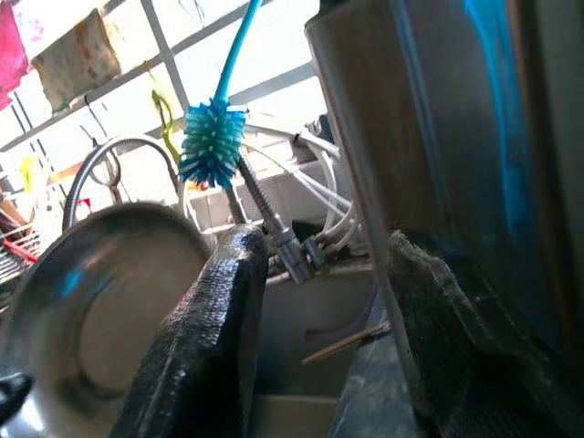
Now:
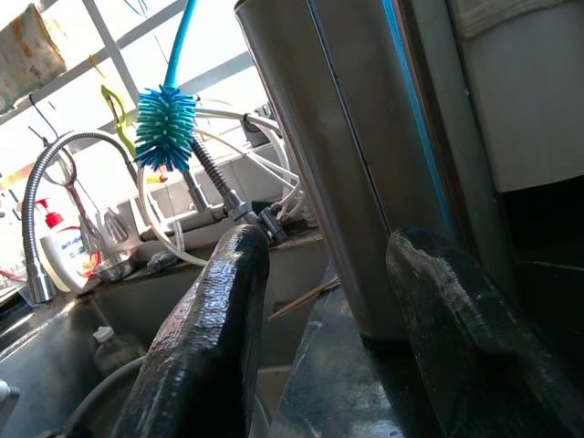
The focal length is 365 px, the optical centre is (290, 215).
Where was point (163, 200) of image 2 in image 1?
[202, 210]
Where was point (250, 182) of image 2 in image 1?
[293, 200]
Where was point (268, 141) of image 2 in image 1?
[316, 159]
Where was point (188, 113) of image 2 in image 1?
[237, 129]
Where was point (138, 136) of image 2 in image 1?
[183, 149]
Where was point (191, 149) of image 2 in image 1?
[236, 166]
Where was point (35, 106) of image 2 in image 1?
[88, 106]
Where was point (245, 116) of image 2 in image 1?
[297, 136]
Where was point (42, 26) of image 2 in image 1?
[103, 31]
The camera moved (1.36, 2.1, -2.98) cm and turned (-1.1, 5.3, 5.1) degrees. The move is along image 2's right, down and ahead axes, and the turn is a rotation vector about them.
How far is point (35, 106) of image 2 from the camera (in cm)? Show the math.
Same point in image 1: (88, 106)
Lens distortion: small
Without the rotation = (88, 106) rotated by (1.1, -5.3, -5.1) degrees = (30, 113)
Shift in y = 113 - 106 = 7 px, too small to triangulate
Depth by eye ~ 65.6 cm
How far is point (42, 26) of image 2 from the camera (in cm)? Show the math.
Same point in image 1: (103, 31)
Lens distortion: small
Without the rotation = (103, 31) rotated by (1.1, -5.3, -5.1) degrees = (39, 31)
Shift in y = 31 - 26 = 5 px, too small to triangulate
Depth by eye ~ 59.6 cm
